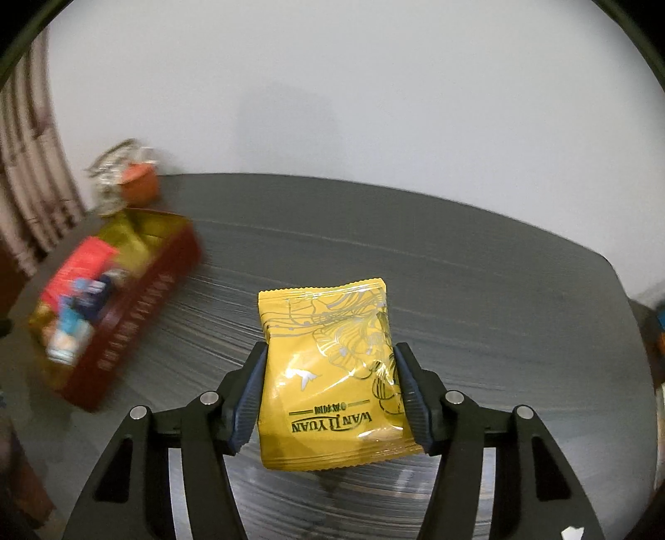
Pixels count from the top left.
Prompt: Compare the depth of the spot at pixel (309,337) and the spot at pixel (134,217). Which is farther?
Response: The spot at pixel (134,217) lies farther out.

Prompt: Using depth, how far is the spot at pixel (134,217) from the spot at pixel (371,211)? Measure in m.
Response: Approximately 0.349 meters.

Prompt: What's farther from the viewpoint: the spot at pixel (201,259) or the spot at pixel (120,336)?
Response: I'd go with the spot at pixel (201,259).

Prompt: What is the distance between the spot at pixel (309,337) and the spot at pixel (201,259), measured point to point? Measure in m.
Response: About 0.226 meters.

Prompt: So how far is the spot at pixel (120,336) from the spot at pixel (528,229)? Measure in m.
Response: My estimate is 0.571 meters.

